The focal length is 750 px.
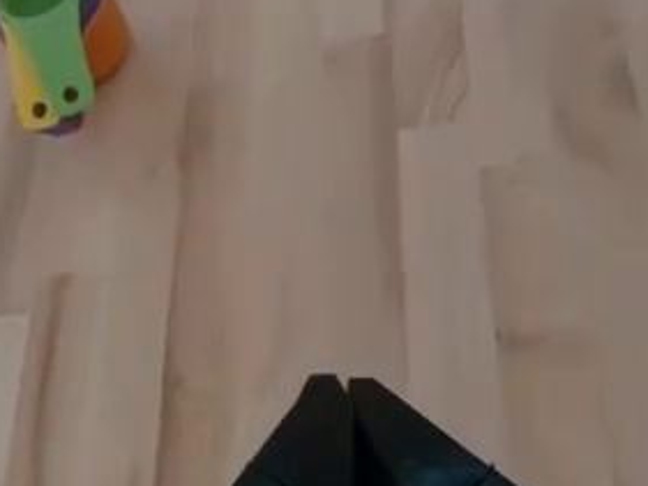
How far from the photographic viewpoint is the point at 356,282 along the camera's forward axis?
429mm

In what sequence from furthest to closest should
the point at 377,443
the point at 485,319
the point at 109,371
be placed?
the point at 109,371
the point at 485,319
the point at 377,443

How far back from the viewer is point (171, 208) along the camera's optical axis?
1.562ft

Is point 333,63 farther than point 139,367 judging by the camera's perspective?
Yes

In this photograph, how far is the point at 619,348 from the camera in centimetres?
38.4

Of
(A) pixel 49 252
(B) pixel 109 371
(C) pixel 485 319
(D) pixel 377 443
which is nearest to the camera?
(D) pixel 377 443

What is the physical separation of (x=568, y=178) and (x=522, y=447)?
157 mm

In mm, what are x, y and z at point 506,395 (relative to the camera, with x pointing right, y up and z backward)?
(93, -78, -384)

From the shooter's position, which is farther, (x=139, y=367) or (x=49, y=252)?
(x=49, y=252)

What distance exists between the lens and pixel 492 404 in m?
0.383

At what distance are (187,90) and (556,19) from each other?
245mm

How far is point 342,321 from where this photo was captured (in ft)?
1.375

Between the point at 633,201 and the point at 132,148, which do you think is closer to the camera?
the point at 633,201

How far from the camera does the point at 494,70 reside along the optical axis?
47.8cm

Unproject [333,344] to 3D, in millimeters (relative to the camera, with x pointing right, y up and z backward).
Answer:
(5, -57, -414)

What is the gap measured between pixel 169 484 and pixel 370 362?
127mm

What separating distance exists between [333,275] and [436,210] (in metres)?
0.071

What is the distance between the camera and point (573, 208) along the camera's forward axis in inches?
16.74

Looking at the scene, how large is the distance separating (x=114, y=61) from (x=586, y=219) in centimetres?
33.4

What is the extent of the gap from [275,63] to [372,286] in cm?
18.3

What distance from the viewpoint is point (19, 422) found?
0.427m

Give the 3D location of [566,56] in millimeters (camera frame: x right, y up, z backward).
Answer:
(148, 114, -473)

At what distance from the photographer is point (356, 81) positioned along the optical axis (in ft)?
1.624
